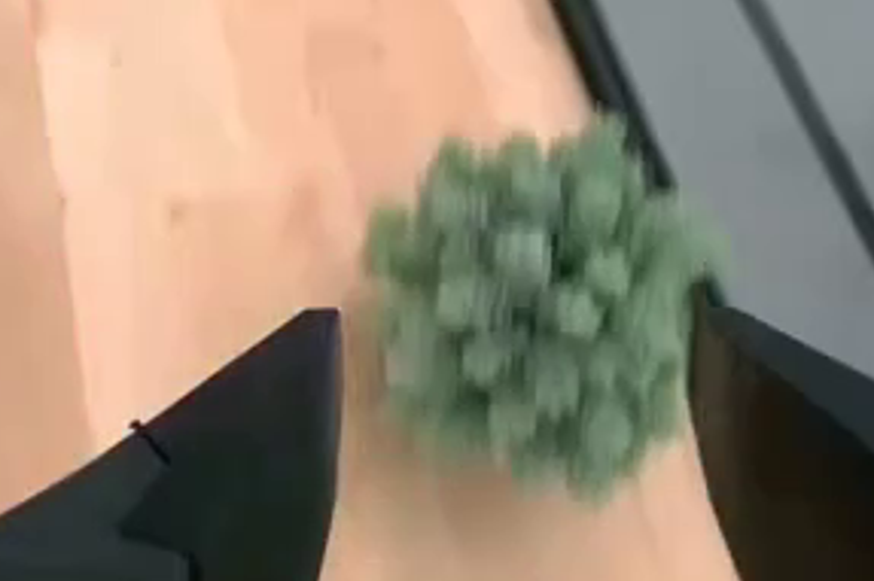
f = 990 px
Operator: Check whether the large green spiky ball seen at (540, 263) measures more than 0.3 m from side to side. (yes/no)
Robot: no
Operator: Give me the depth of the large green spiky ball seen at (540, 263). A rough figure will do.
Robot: 35 cm
